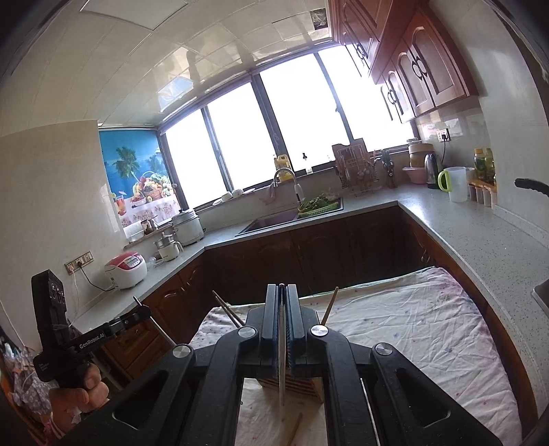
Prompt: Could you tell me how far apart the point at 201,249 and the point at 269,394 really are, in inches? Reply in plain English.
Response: Going straight from the point at 201,249 to the point at 269,394 covers 54.5 in.

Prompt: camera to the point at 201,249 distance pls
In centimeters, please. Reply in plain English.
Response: The point at 201,249 appears at a camera distance of 157.4 cm.

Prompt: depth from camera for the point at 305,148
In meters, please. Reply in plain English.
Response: In this image, the depth of the point at 305,148 is roughly 1.854 m.

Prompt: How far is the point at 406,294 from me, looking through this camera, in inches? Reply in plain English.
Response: The depth of the point at 406,294 is 18.6 in.

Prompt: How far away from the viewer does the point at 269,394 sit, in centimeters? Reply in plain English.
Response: From where the picture was taken, the point at 269,394 is about 33.8 cm away.

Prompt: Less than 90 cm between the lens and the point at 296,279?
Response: no

